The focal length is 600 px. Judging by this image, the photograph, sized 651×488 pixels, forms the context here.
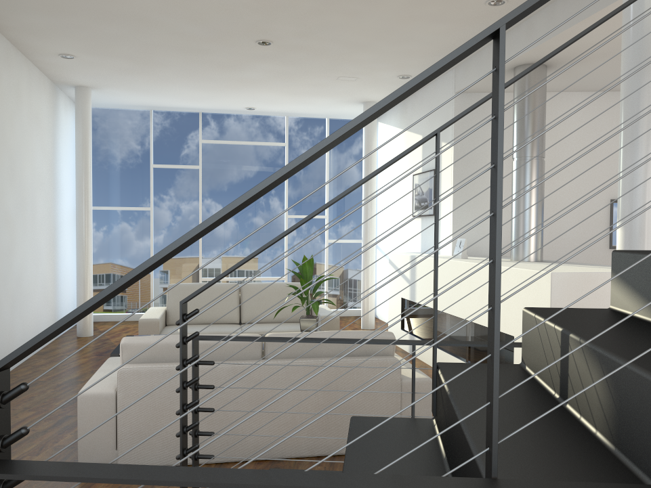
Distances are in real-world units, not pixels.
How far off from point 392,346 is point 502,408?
63.0 inches

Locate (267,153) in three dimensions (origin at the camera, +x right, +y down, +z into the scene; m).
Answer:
(-0.69, -1.08, 7.17)

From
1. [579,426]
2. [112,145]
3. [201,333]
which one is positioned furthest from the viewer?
[112,145]

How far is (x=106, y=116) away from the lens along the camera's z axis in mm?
6812

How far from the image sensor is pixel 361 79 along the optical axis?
17.7ft

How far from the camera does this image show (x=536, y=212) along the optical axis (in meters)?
4.13

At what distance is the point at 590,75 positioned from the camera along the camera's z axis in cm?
440

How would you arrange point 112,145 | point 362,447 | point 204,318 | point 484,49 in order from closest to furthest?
1. point 362,447
2. point 484,49
3. point 204,318
4. point 112,145

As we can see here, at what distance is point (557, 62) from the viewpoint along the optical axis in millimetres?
4076

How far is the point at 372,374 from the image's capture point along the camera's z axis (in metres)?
2.79

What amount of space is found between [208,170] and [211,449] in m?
4.80

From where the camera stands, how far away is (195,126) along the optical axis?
7.00m

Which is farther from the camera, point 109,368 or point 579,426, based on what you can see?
point 109,368

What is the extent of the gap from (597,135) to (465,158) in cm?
108

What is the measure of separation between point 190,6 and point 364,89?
94.2 inches

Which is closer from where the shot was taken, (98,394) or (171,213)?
(98,394)

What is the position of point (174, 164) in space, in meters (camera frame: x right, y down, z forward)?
(-1.74, -0.92, 6.97)

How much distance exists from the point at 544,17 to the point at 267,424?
286 centimetres

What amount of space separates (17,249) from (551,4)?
4.08 metres

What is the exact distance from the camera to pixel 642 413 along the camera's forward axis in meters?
0.93

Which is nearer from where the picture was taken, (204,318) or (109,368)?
(109,368)

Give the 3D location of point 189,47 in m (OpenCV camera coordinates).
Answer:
(-1.02, -1.47, 4.52)

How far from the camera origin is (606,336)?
4.05 feet
